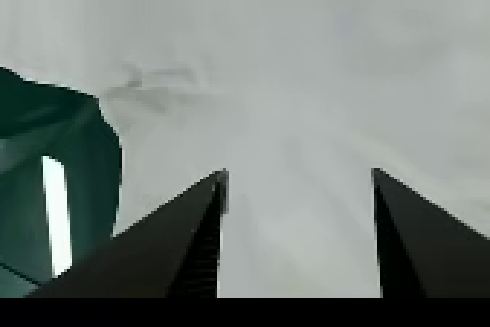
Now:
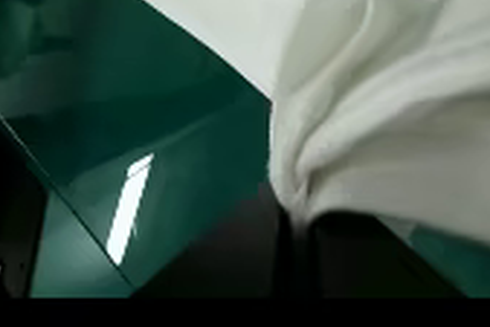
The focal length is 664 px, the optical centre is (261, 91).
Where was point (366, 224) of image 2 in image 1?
on the gripper
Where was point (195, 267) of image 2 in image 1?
on the gripper
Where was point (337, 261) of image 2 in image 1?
on the gripper
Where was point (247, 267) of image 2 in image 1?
on the gripper
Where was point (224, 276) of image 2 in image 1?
on the gripper
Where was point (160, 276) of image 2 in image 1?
on the gripper
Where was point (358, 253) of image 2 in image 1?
on the gripper
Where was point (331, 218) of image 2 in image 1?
on the gripper
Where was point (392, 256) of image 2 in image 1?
on the gripper
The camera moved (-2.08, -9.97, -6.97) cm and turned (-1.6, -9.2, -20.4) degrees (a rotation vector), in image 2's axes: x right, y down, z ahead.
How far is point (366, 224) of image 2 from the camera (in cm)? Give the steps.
Same point in image 1: it moves with the camera, so can't triangulate
Depth: about 13.0 cm
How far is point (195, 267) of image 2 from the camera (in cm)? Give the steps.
Same point in image 1: it moves with the camera, so can't triangulate
Depth: about 11.3 cm
